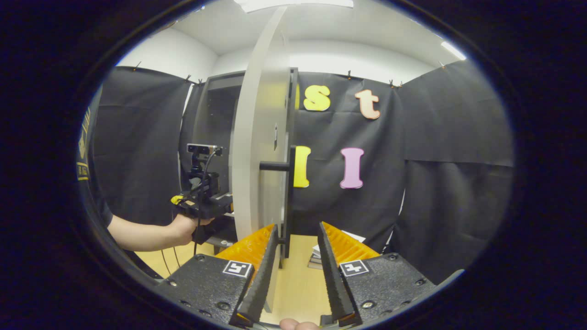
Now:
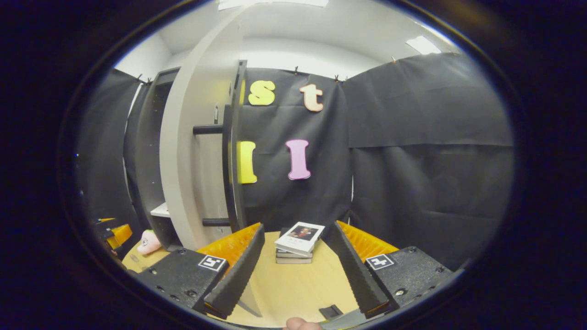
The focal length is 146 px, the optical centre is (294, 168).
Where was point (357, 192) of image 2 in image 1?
[405, 207]
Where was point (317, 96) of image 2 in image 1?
[373, 103]
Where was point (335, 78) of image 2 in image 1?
[390, 83]
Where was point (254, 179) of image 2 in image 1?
[306, 184]
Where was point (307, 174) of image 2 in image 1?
[359, 184]
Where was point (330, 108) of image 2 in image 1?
[387, 116]
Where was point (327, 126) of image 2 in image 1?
[383, 135]
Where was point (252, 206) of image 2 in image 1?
[301, 210]
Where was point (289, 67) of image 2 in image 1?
[341, 71]
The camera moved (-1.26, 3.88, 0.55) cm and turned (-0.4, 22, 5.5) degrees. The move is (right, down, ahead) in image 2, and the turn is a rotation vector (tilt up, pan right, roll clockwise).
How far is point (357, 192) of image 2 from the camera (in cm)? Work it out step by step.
Same point in image 1: (405, 207)
Lens distortion: too large to triangulate
Estimated depth ≈ 96.9 cm
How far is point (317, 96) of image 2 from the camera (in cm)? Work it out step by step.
Same point in image 1: (373, 103)
Lens distortion: too large to triangulate
Estimated depth ≈ 96.1 cm
